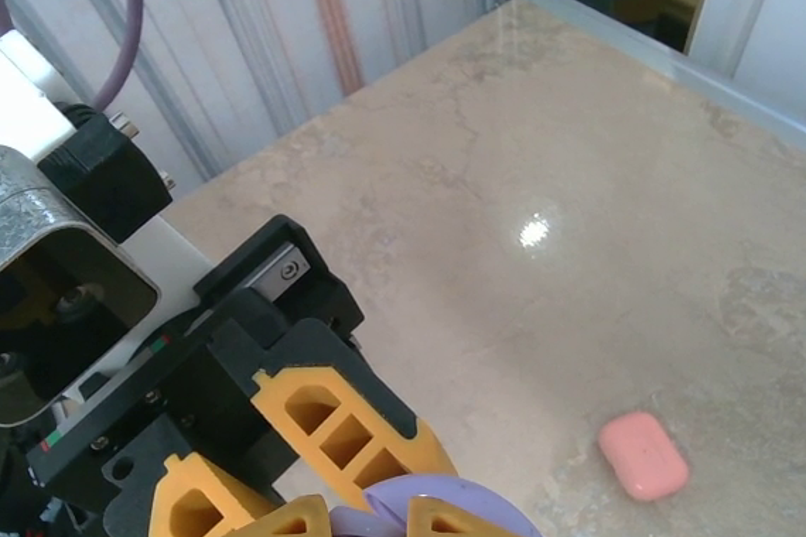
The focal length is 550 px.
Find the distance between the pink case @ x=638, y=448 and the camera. 388 mm
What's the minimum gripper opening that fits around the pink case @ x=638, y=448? 45 mm
